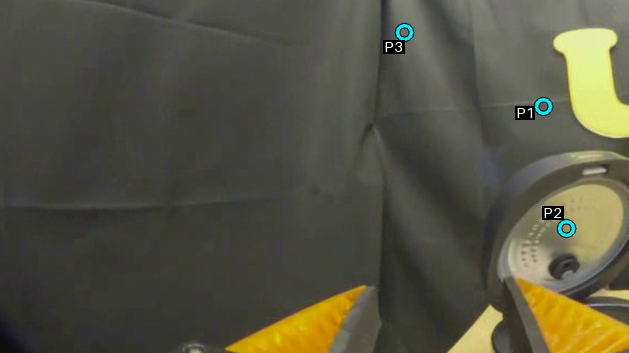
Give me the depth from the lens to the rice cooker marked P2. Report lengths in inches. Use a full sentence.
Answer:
The rice cooker marked P2 sits 13.3 inches from the camera.
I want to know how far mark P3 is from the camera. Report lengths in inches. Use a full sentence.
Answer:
The range from the camera to mark P3 is 37.1 inches.
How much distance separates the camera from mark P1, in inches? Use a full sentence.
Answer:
The z-distance from the camera to mark P1 is 27.2 inches.
